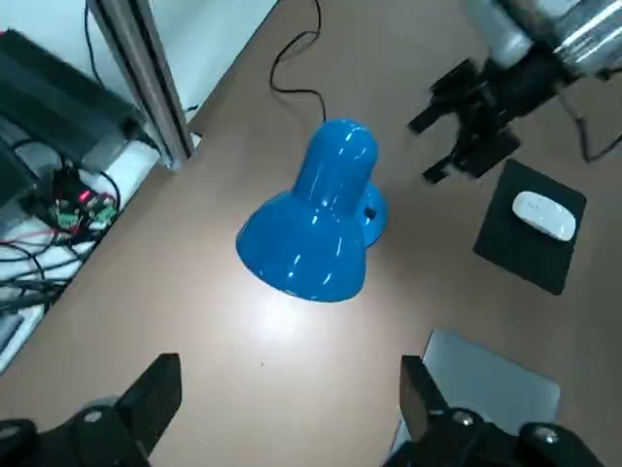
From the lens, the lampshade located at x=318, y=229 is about 0.282 metres away.
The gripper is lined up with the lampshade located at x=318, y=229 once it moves 0.010 metres to the right and 0.041 metres up.
